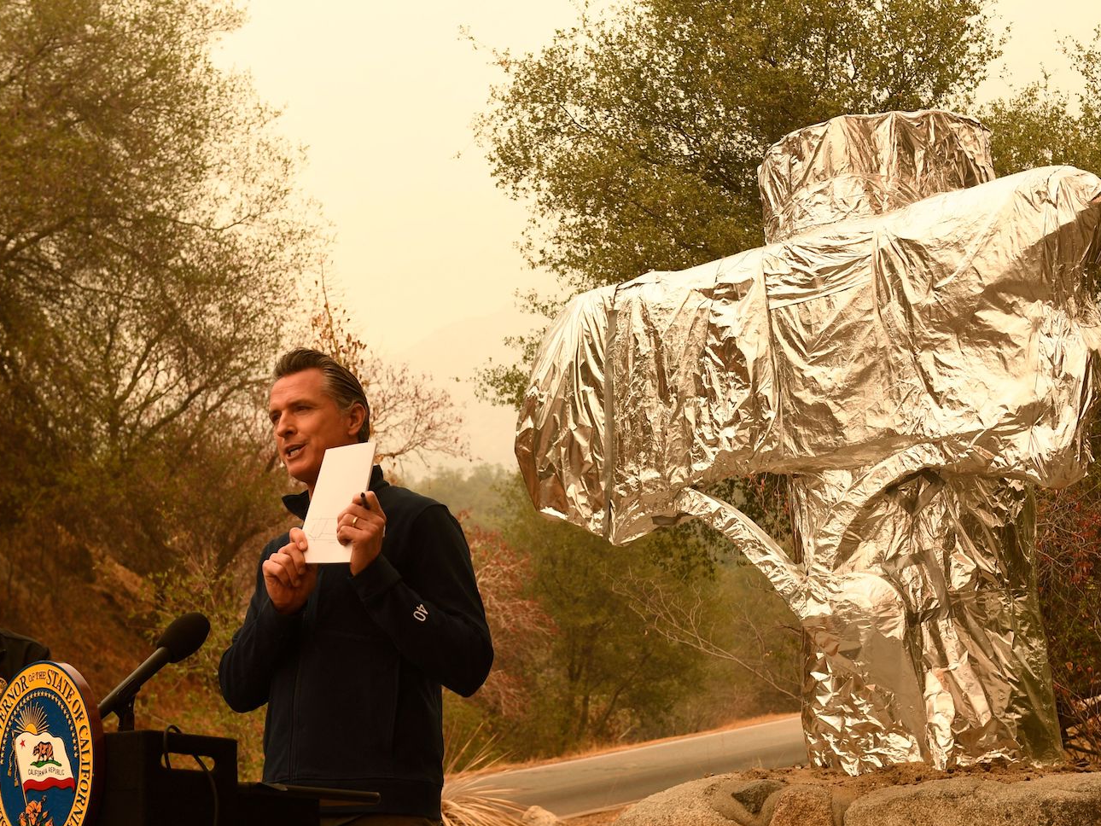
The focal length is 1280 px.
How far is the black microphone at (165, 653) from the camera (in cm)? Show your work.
Edge pixels: (207, 617), (118, 726)
Actual size parallel to the image plane ≈ 21.8 cm
Size in pixels = sqrt((207 - 118)^2 + (726 - 617)^2) = 141 px
Depth = focal length * actual size / size in pixels = 1280 * 21.8 / 141 = 197.9 cm
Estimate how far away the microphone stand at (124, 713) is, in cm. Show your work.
Edge pixels: (130, 695), (129, 731)
Actual size parallel to the image plane ≈ 5.1 cm
Size in pixels = sqrt((130 - 129)^2 + (731 - 695)^2) = 36 px
Depth = focal length * actual size / size in pixels = 1280 * 5.1 / 36 = 181.3 cm
